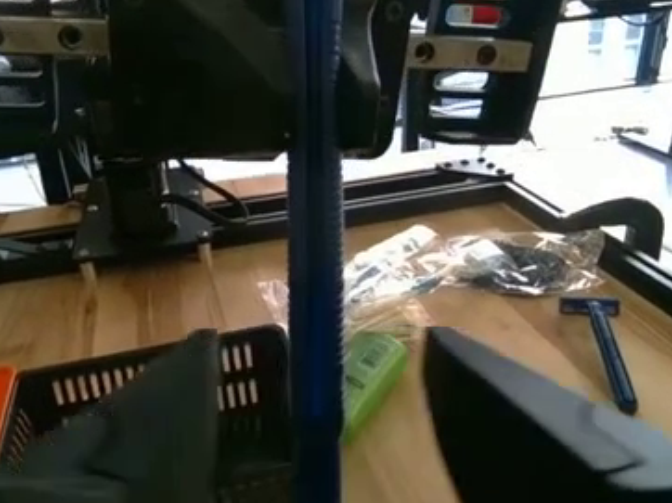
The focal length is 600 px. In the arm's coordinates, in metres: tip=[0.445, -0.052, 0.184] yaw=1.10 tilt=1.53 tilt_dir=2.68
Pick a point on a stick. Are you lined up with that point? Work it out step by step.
Stick: pixel (316, 190)
Spot straight below the gripper: (332, 347)
Error right in the picture ≈ 0.000 m
Error up in the picture ≈ 0.001 m
Picture right, in the arm's axes = (cos(yaw), sin(yaw)) = (cos(1.10), sin(1.10)) = (0.454, 0.891)
Picture up, in the arm's axes = (-sin(yaw), cos(yaw)) = (-0.891, 0.454)
Move = error right · picture right + error up · picture up = 0.000 · (0.454, 0.891) + 0.001 · (-0.891, 0.454) = (-0.001, 0.000) m
Target = tip + move = (0.445, -0.052) + (-0.001, 0.000) = (0.444, -0.052) m
Distance to move = √((-0.001)² + 0.000²) = 0.001 m
Lined up (within 0.02 m)? 0.001 < 0.02, so yes
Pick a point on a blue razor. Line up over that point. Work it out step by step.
Blue razor: pixel (611, 357)
Spot straight below the gripper: (332, 347)
Error right in the picture ≈ 0.181 m
Error up in the picture ≈ 0.220 m
Picture right, in the arm's axes = (cos(yaw), sin(yaw)) = (cos(1.10), sin(1.10)) = (0.454, 0.891)
Picture up, in the arm's axes = (-sin(yaw), cos(yaw)) = (-0.891, 0.454)
Move = error right · picture right + error up · picture up = 0.181 · (0.454, 0.891) + 0.220 · (-0.891, 0.454) = (-0.114, 0.261) m
Target = tip + move = (0.445, -0.052) + (-0.114, 0.261) = (0.331, 0.209) m
Distance to move = √((-0.114)² + 0.261²) = 0.285 m
Lined up already (within 0.02 m)? 0.285 ≥ 0.02, so no
